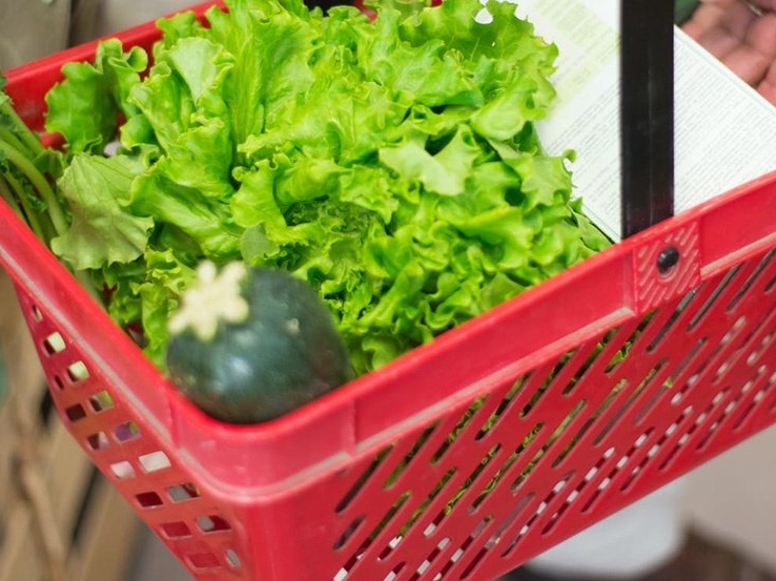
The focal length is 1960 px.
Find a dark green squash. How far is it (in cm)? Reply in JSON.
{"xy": [253, 345], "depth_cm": 80.0}
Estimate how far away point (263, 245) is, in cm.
91.5
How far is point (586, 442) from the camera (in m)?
0.93
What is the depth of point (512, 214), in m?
0.89
